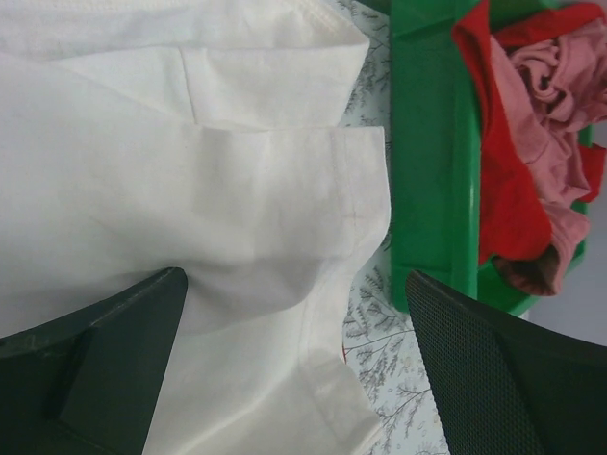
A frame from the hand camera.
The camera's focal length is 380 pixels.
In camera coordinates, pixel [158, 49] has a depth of 0.135 metres.
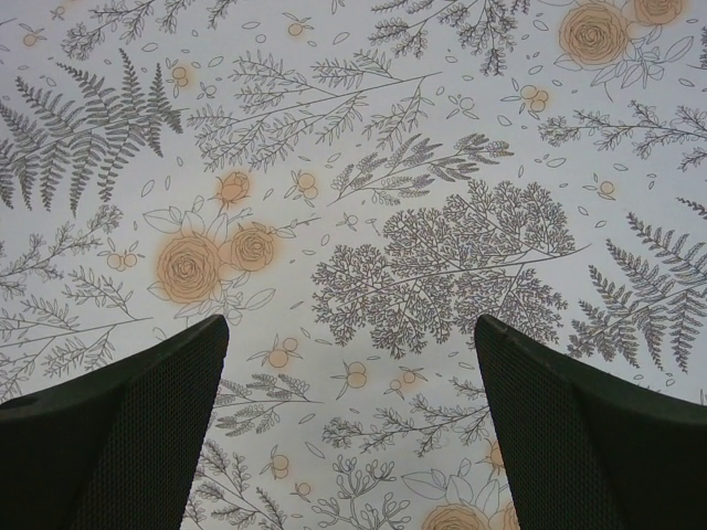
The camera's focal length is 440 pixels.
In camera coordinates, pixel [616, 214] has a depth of 0.246 metres.
